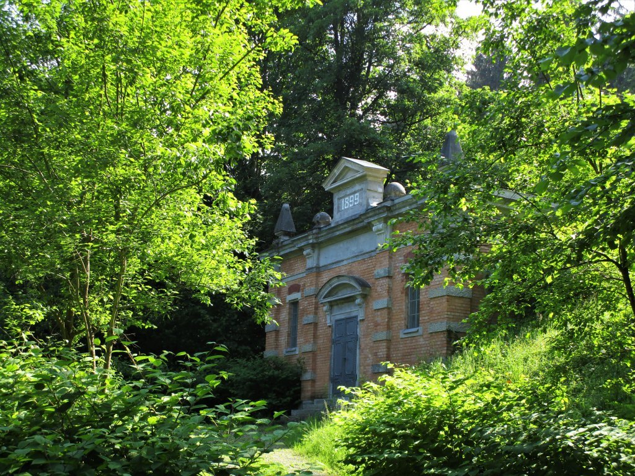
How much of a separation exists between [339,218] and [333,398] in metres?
5.17

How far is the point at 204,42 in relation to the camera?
319 inches

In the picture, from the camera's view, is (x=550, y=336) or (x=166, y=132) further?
(x=550, y=336)

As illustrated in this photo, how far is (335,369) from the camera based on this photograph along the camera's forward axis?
699 inches

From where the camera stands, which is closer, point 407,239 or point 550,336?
point 407,239

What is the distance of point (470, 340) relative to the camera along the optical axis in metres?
7.59

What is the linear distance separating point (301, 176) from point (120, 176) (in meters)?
19.2

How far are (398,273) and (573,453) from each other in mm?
11276

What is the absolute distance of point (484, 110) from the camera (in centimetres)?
746

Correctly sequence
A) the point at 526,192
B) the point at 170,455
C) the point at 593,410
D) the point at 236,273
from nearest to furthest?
the point at 170,455
the point at 593,410
the point at 526,192
the point at 236,273

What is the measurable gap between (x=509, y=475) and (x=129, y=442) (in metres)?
3.01

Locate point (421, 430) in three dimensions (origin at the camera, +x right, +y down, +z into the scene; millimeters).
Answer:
(1066, 1976, 6406)

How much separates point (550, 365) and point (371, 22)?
21735 millimetres

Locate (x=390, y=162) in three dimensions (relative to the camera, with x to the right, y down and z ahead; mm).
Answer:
(3101, -3206, 26344)

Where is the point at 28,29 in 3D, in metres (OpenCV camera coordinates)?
(-4.01, -2.90, 8.66)

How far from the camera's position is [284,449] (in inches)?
464

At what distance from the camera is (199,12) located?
27.1 feet

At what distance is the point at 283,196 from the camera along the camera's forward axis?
2748cm

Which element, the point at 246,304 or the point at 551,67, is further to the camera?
the point at 246,304

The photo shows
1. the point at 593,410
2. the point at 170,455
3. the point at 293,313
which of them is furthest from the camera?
the point at 293,313

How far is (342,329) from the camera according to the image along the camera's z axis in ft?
58.4

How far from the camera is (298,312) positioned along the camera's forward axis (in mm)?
20281

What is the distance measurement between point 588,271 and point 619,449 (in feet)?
8.36
